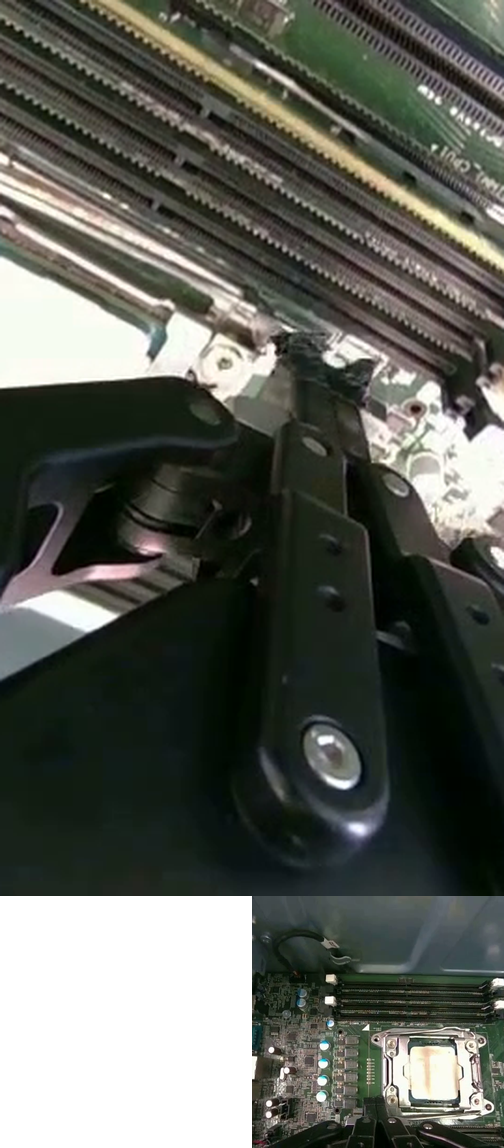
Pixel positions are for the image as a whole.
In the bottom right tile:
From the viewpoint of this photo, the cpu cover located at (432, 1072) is 17.5 cm away.
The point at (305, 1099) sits 16.8 cm from the camera.
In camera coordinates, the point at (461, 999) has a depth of 19.8 cm.
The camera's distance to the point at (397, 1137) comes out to 9.1 cm.
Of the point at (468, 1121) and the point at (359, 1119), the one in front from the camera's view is the point at (359, 1119).
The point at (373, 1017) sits 18.8 cm from the camera.
